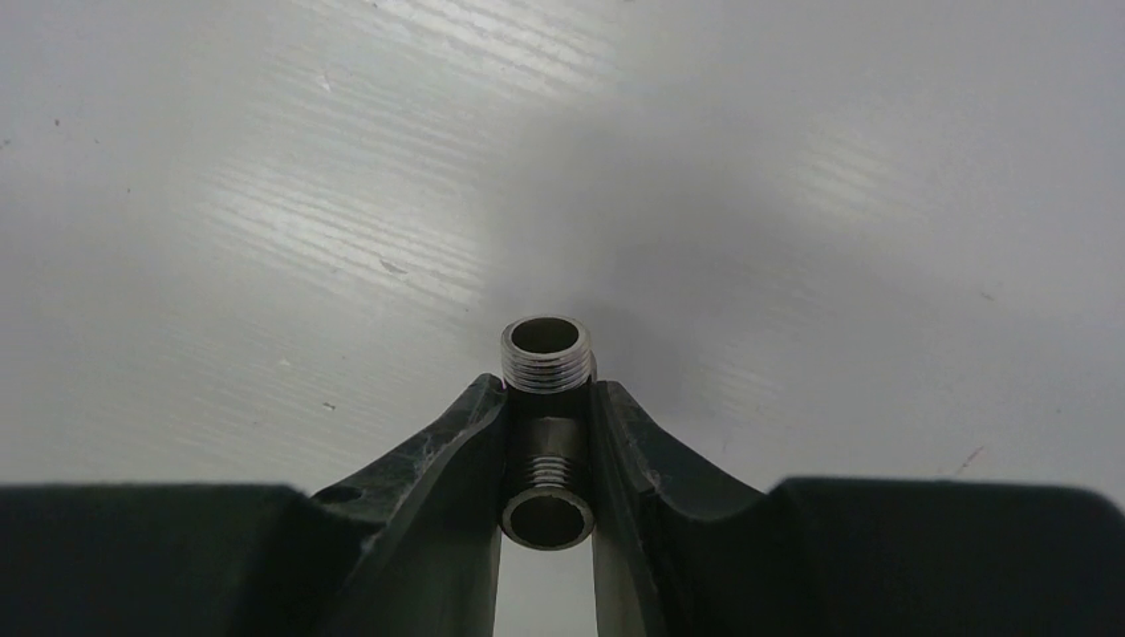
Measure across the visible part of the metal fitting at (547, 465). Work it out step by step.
Actual span ≈ 5.3 cm
Endpoints: (547, 316), (547, 550)
Span in the image = 550 - 316 = 234 px
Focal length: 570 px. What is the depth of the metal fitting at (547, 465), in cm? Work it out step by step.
Depth = focal length × actual span / span in the image = 570 × 5.3 / 234 = 12.9 cm
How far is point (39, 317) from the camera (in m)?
0.192
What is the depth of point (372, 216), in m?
0.183
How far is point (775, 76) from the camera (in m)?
0.173
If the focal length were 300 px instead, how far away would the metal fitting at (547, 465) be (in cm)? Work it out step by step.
Depth = focal length × actual span / span in the image = 300 × 5.3 / 234 = 6.8 cm
